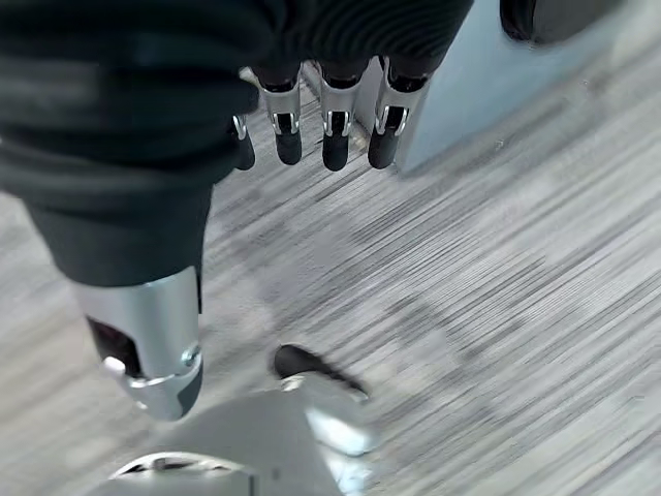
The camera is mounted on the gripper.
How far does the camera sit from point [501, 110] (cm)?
Roughly 59.0 cm.
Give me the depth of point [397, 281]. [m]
Roughly 0.551 m.
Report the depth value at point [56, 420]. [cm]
Roughly 59.3 cm.
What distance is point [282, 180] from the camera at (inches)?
Roughly 24.3 in.
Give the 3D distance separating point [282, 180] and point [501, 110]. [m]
Roughly 0.416 m.
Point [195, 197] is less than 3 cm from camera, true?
No.
